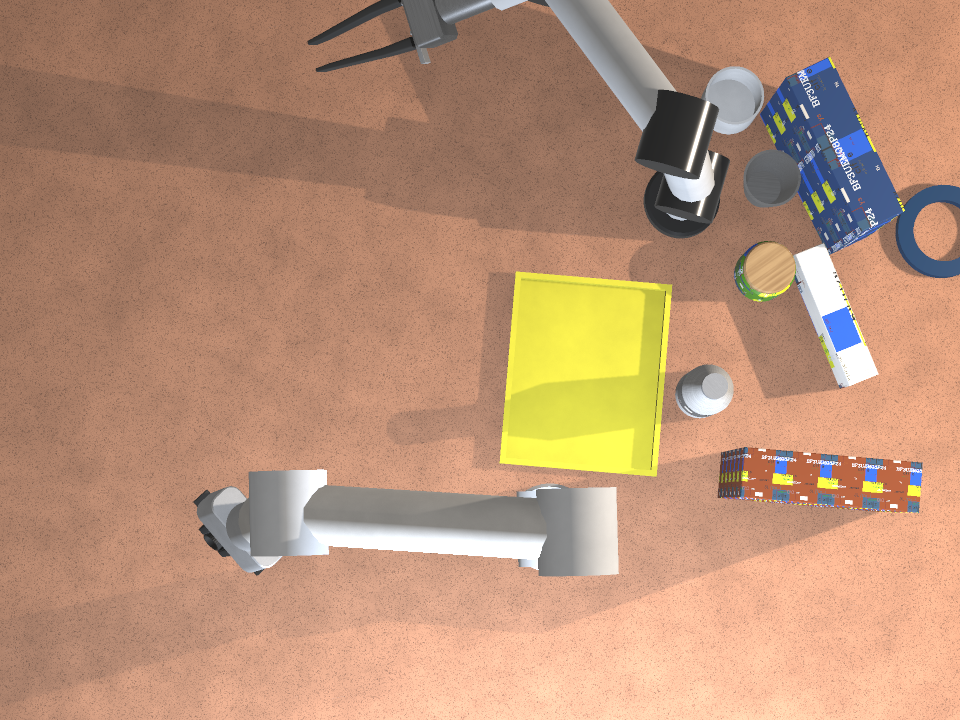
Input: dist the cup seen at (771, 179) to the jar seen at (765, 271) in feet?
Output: About 0.5 ft.
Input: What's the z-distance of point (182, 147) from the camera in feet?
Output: About 11.1 ft.
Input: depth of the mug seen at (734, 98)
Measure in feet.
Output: About 11.1 ft.
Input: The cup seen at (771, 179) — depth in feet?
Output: About 11.0 ft.
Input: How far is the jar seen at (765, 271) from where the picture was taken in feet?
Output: About 10.7 ft.
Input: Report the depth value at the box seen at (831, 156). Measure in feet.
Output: About 10.1 ft.
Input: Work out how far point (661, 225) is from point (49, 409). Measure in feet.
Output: About 2.6 ft.
